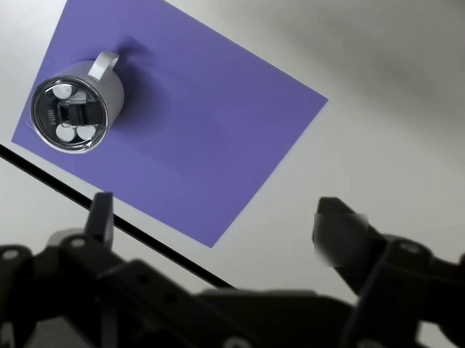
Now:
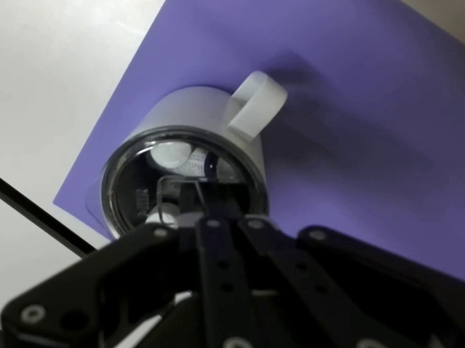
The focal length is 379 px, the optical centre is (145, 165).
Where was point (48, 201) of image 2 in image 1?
[8, 140]
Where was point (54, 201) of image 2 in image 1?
[12, 140]
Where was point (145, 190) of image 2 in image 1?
[52, 110]
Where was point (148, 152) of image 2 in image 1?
[51, 90]
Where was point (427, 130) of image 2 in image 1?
[206, 75]
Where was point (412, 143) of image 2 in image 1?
[201, 82]
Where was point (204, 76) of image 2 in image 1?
[89, 54]
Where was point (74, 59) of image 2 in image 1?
[15, 49]
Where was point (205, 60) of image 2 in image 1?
[88, 45]
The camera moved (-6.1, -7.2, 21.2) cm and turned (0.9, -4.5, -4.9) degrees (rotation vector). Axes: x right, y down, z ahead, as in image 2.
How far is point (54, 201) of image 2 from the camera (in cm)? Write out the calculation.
In image 1: (12, 140)
Lens distortion: small
Without the rotation = (12, 140) rotated by (-0.9, 4.5, 4.9) degrees = (47, 137)
Disparity in y = 137 − 201 = -64 px
Pixels from centre = 137 − 165 = -28 px
Depth = (focal length × move down − pixels from centre × move ahead) ÷ disparity = (379 × (-7.2) − (-28) × 21.2) ÷ (-64) = (-2728.8 − (-593.6)) ÷ (-64) = -2135.2 ÷ (-64) = 33.4 cm
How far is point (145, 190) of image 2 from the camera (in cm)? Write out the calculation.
In image 1: (52, 110)
Lens distortion: small
Without the rotation = (52, 110) rotated by (-0.9, 4.5, 4.9) degrees = (88, 111)
Disparity in y = 111 − 190 = -79 px
Pixels from centre = 111 − 165 = -54 px
Depth = (focal length × move down − pixels from centre × move ahead) ÷ disparity = (379 × (-7.2) − (-54) × 21.2) ÷ (-79) = (-2728.8 − (-1144.8)) ÷ (-79) = -1584 ÷ (-79) = 20.1 cm
